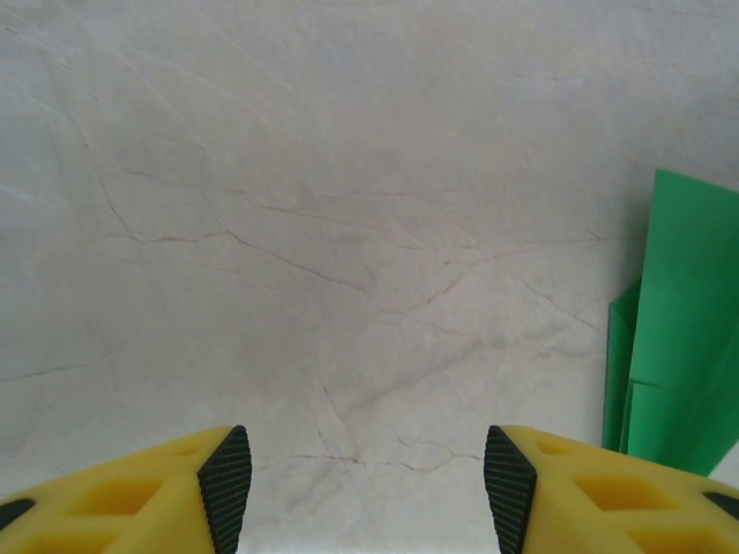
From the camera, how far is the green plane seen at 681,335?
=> It's 20 centimeters away.
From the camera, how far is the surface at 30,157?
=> It's 17 centimeters away.
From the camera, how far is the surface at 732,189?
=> It's 23 centimeters away.
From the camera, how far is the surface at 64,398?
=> It's 16 centimeters away.
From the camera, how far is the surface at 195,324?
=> It's 17 centimeters away.
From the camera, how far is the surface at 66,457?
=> It's 16 centimeters away.
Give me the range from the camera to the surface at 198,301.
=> It's 17 centimeters away.
